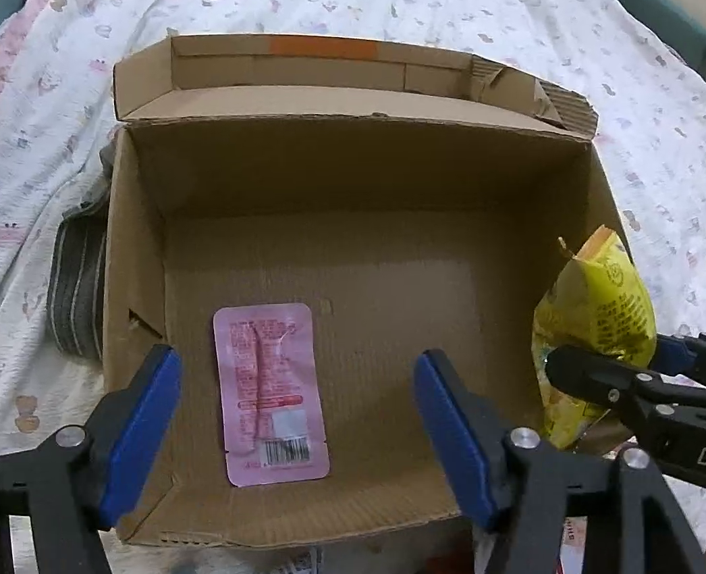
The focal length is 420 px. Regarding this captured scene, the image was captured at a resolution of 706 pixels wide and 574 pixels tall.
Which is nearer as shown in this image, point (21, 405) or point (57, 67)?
point (21, 405)

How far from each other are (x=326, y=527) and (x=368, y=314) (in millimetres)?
145

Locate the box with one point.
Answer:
(355,179)

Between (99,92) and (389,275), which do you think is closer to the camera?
(389,275)

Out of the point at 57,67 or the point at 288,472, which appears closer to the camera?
the point at 288,472

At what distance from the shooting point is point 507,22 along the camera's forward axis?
598 mm

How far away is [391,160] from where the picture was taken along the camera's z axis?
0.23 m

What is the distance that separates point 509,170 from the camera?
256mm

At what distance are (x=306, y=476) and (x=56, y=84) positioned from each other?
15.85 inches

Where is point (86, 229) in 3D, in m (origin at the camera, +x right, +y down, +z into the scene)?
(-0.167, -0.034, 0.222)

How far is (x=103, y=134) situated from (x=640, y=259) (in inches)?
21.63

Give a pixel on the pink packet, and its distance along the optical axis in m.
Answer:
(270, 395), 0.236 m

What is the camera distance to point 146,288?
7.79 inches

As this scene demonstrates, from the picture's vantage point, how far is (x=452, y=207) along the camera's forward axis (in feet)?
0.99

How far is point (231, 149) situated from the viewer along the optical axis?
0.19 metres

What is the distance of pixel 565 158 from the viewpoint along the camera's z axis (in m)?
0.25

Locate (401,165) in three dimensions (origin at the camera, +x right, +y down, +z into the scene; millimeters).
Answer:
(29, -70, 235)

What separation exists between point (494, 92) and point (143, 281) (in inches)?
12.82

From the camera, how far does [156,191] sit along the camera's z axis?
212 millimetres
